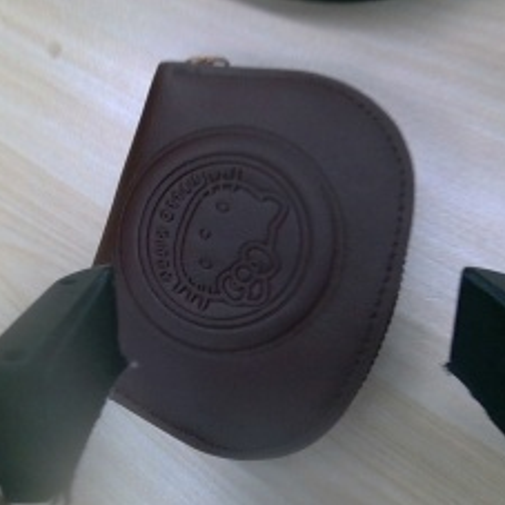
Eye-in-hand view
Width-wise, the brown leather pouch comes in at 8.4 centimetres.
